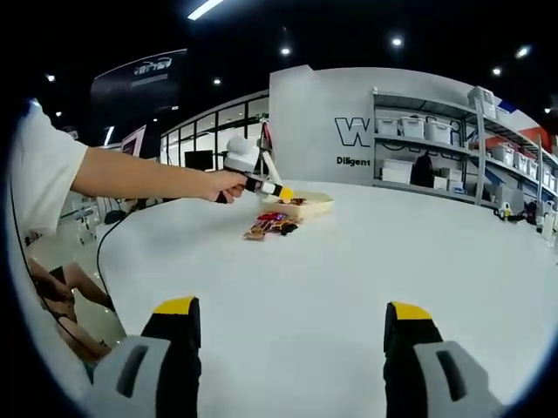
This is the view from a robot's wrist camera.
Say whether the spot at (399, 82) sits closer to the lens than the white table @ (349, 279) does.
A: Yes
B: No
=> B
Checking: how far is the spot at (384, 284) from my camera right now?
A: 4.1 cm
B: 18.8 cm
C: 8.8 cm
=> B
What's the distance from my viewpoint to the spot at (287, 154)?
A: 545.1 cm
B: 277.2 cm
C: 141.0 cm
D: 1071.8 cm
=> B
